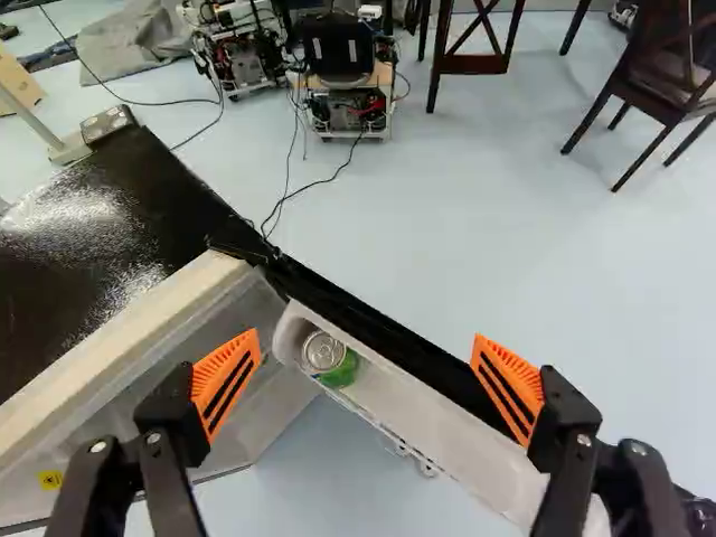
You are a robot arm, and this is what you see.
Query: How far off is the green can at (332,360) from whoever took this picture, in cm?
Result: Around 31.5 cm.
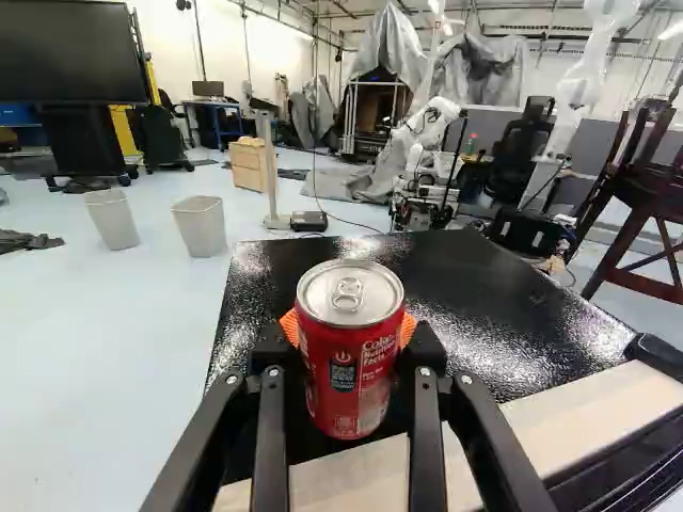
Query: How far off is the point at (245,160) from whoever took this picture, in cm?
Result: Around 321.2 cm.
